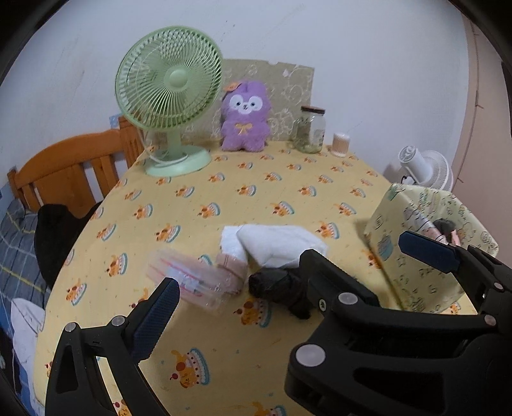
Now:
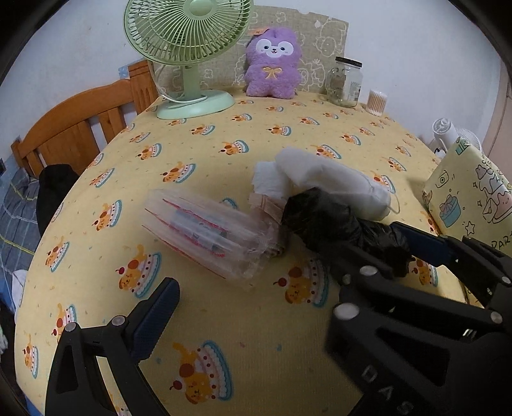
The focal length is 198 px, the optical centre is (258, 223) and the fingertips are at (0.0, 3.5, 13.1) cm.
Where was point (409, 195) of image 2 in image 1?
[352, 237]
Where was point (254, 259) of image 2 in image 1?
[220, 298]
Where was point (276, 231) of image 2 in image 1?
[234, 279]
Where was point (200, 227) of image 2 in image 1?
[185, 278]
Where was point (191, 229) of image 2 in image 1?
[180, 279]
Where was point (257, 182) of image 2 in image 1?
[223, 244]
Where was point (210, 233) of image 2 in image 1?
[192, 282]
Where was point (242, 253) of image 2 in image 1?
[212, 294]
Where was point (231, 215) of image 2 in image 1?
[205, 270]
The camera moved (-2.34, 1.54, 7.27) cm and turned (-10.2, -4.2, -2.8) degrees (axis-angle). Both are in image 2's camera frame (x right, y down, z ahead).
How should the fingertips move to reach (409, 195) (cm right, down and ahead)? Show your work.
Match in image 1: (352, 237)
Lens distortion: too large to triangulate
Estimated depth ≈ 18.8 cm
Right of the camera ≈ 18.6 cm
Down from the camera ≈ -3.5 cm
From the fingertips = (right, down, depth) - fingertips = (18.6, -3.5, 18.8) - (0.0, 3.5, 13.1) = (18.6, -7.0, 5.7) cm
Between the fingers? no
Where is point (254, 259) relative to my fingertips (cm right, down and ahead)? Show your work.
Match in image 1: (220, 298)
Lens distortion: too large to triangulate
Estimated depth ≈ 11.2 cm
Right of the camera = (x - centre x) * depth / focal length = (254 - 258) * 11.2 / 198 = -0.2 cm
Down from the camera = (y - centre y) * depth / focal length = (259 - 223) * 11.2 / 198 = 2.0 cm
From the fingertips = (right, down, depth) - fingertips = (-0.2, 2.0, 11.2) - (0.0, 3.5, 13.1) = (-0.2, -1.5, -1.9) cm
Between the fingers? no
